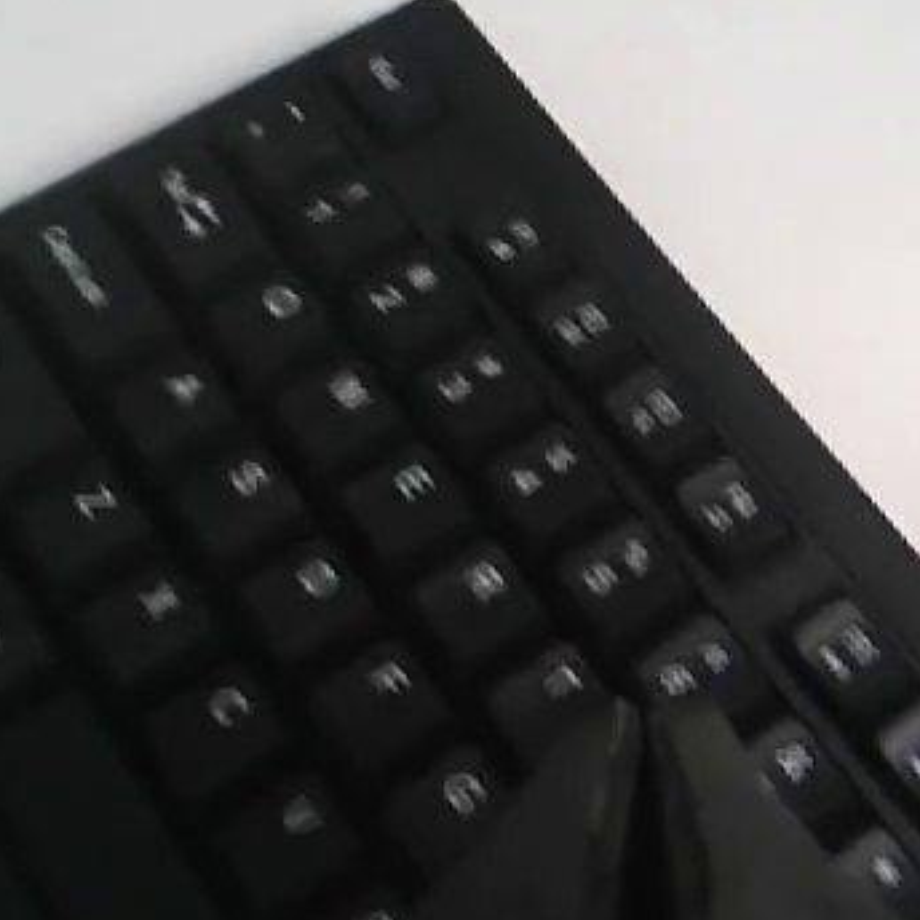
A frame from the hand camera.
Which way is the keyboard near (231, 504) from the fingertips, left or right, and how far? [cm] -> 5.7 centimetres left, more or less.
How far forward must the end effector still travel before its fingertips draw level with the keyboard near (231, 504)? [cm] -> Approximately 7.6 centimetres.
